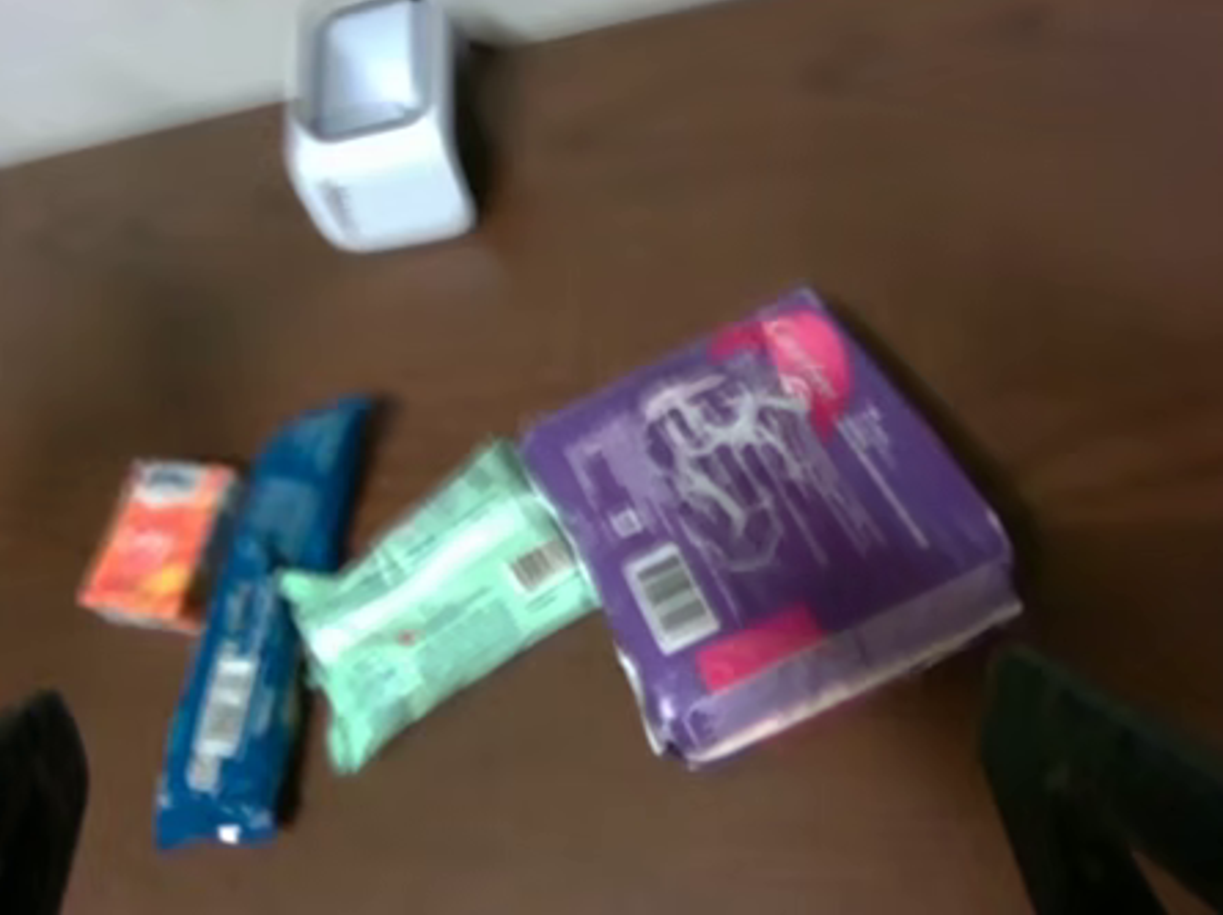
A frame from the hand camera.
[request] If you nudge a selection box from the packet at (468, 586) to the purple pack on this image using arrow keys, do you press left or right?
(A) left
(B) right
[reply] B
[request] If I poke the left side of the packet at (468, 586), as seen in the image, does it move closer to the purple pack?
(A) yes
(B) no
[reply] A
